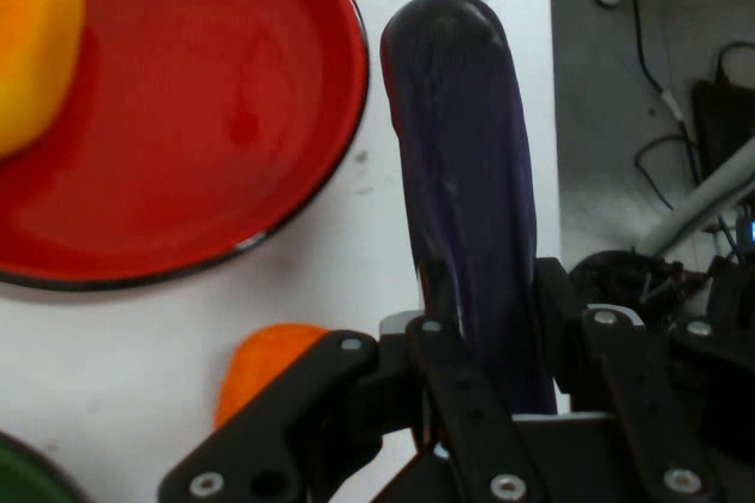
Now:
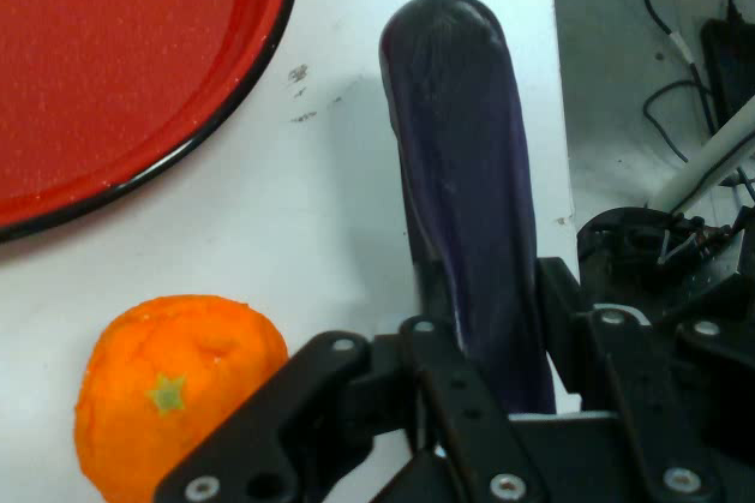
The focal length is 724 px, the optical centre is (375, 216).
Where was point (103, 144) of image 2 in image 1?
[223, 208]
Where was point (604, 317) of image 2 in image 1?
on the gripper
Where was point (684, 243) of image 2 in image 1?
[664, 284]
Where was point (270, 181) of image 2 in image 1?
[340, 239]
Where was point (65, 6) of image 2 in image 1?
[193, 102]
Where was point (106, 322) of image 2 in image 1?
[226, 337]
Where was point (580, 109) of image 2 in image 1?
[577, 158]
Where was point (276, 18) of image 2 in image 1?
[352, 123]
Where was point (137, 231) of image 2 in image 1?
[247, 272]
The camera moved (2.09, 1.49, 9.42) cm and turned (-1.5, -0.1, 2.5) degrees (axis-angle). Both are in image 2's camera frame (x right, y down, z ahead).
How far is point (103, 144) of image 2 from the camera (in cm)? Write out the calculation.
In image 1: (223, 208)
Lens distortion: small
Corrected for the turn = (223, 208) rotated by (1.5, 0.1, -2.5) degrees = (224, 196)
Disparity in x = 224 - 103 = 121 px
Pixels from centre = 224 - 375 = -151 px
Depth = (focal length * move right - pixels from centre * move ahead) / disparity = (724 * 2.09 - (-151) * 9.42) / 121 = (1513.16 - (-1422.42)) / 121 = 2935.58 / 121 = 24.3 cm
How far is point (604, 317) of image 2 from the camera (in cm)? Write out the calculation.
In image 1: it moves with the camera, so can't triangulate
Depth ≈ 14.6 cm
